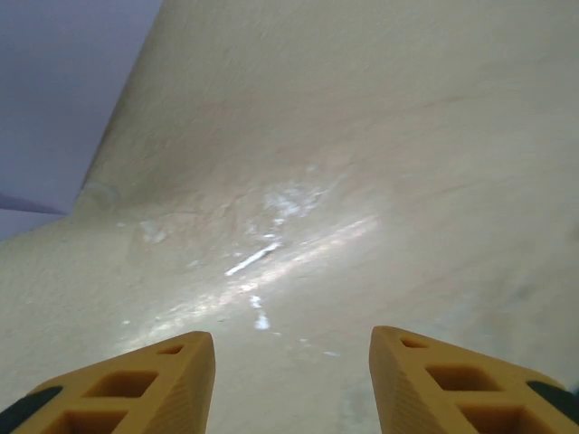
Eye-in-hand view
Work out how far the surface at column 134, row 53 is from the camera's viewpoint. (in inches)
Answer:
Roughly 4.8in.
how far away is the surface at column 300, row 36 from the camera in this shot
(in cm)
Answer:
Roughly 13.9cm.
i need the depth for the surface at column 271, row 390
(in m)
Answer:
Roughly 0.177m.
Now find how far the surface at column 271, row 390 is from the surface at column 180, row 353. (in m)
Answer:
Roughly 0.116m.
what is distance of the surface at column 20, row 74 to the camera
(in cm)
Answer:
Roughly 11.4cm.
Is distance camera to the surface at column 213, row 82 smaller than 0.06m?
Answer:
No.
